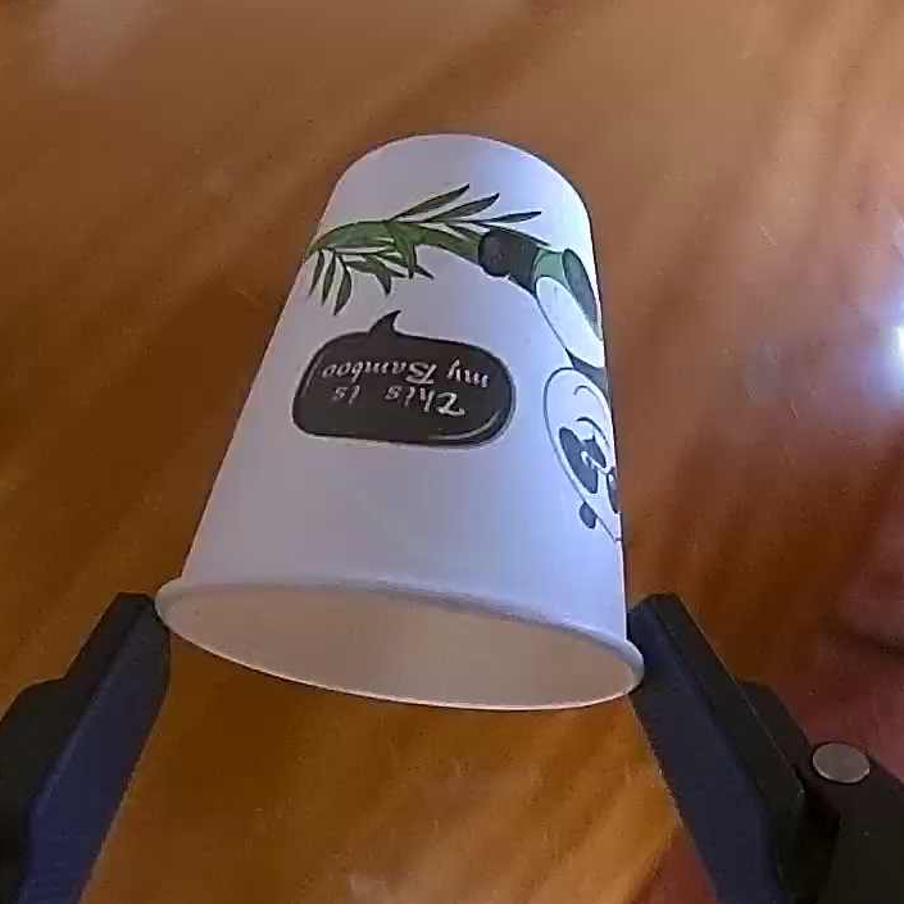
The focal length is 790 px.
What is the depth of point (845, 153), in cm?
23.9
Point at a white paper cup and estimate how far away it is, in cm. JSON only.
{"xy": [412, 521], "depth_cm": 8.6}
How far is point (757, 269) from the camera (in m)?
0.217
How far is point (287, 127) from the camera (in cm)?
20.0
